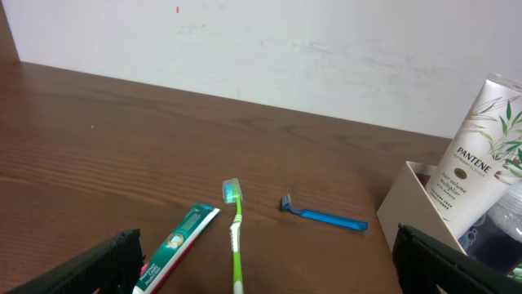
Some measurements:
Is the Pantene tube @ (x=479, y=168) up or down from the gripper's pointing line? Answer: down
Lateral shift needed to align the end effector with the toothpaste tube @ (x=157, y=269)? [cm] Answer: 9.1 cm left
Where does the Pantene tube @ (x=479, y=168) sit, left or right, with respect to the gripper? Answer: right
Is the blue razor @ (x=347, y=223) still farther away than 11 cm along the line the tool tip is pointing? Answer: yes
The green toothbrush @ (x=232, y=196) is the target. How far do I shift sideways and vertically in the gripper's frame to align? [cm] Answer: 3.7 cm left / 12.8 cm down
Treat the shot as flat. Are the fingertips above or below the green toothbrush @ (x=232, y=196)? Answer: below
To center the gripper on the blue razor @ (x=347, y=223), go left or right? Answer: right
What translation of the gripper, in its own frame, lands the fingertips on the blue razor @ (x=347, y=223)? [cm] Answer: 10.6 cm right / 16.0 cm down / 18.6 cm forward
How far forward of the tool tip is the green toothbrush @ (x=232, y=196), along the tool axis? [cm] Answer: 20.0 cm
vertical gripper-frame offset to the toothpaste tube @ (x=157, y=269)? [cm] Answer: 12.3 cm down
